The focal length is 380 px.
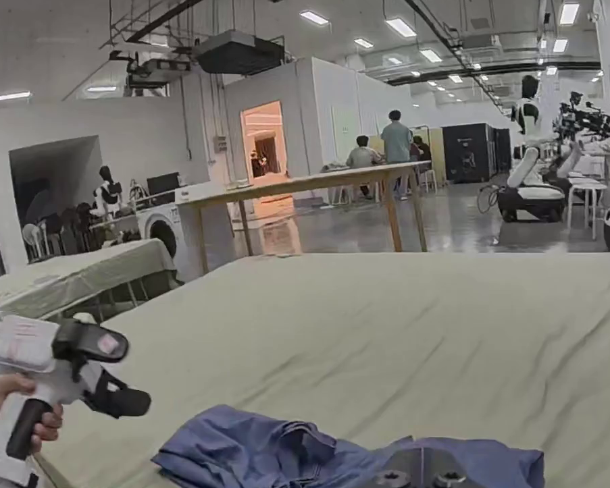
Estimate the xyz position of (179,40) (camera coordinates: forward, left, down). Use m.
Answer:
(7.077, 2.781, -4.074)

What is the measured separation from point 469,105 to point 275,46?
4194 mm

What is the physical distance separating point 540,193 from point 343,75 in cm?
582.1

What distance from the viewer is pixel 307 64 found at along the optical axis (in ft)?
23.634

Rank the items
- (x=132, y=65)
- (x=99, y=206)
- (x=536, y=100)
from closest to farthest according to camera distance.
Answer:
(x=536, y=100)
(x=99, y=206)
(x=132, y=65)

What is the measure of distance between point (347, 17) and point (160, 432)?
9322 millimetres

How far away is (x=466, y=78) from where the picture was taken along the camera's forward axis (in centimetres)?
729.9

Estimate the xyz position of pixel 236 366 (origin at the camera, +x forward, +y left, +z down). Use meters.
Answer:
(0.691, 0.135, 0.220)

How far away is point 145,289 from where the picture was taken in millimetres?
2464

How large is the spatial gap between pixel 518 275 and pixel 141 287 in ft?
7.267

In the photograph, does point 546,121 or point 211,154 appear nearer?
point 546,121

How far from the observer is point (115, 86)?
7327 mm

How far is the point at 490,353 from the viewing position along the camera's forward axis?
0.534 m

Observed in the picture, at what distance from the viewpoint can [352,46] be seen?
847.5cm

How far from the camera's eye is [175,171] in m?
8.140

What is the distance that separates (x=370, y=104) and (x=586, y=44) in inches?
195.07

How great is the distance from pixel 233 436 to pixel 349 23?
9.390 metres

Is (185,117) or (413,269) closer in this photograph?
(413,269)

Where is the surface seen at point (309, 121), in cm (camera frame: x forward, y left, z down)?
(745.6, 1.0, -240.2)

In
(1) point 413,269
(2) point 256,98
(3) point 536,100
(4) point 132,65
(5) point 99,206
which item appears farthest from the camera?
(2) point 256,98

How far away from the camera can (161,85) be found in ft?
25.721

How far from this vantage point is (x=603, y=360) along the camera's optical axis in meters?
0.422
